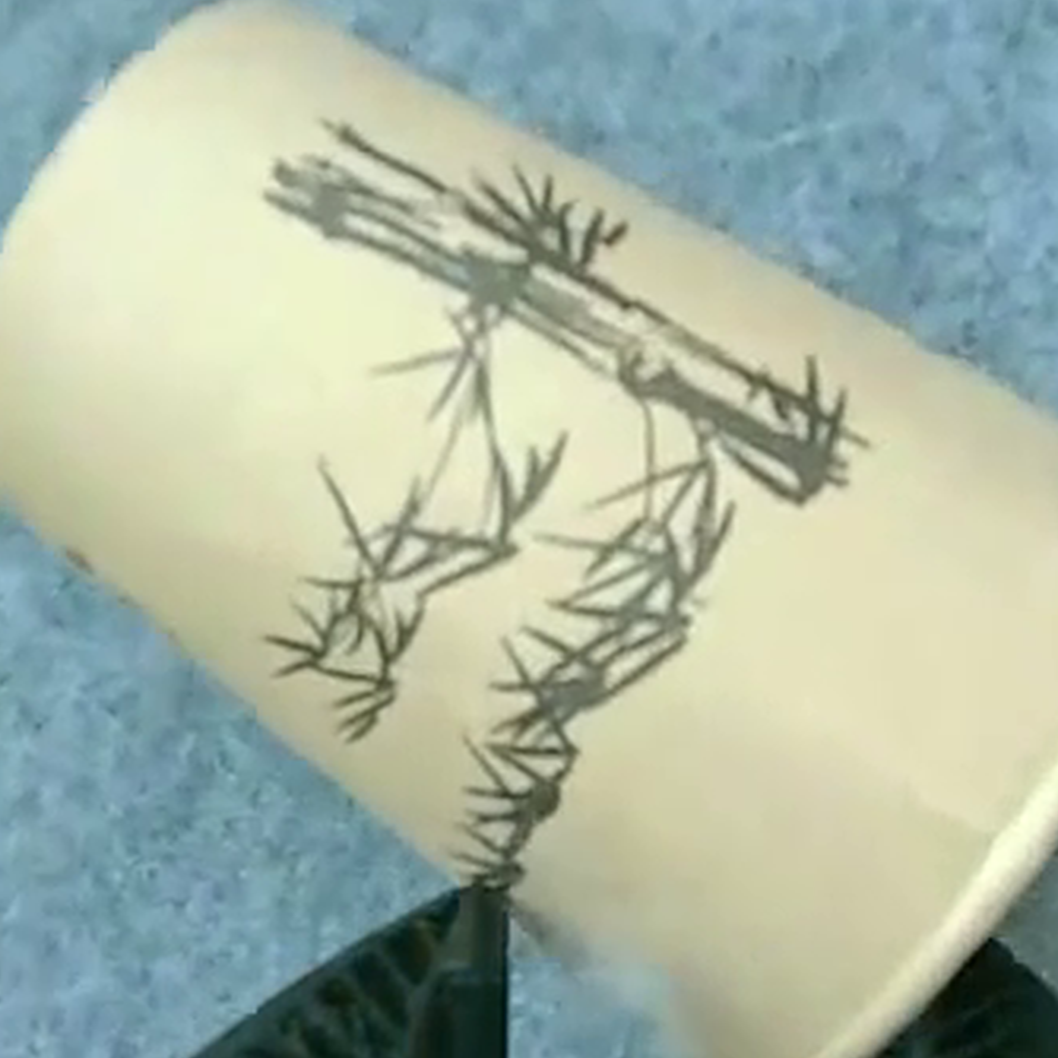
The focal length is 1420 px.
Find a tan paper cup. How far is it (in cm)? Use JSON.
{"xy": [682, 597], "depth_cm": 10.4}
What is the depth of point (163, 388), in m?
0.112
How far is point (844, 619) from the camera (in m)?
0.102
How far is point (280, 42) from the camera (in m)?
0.115
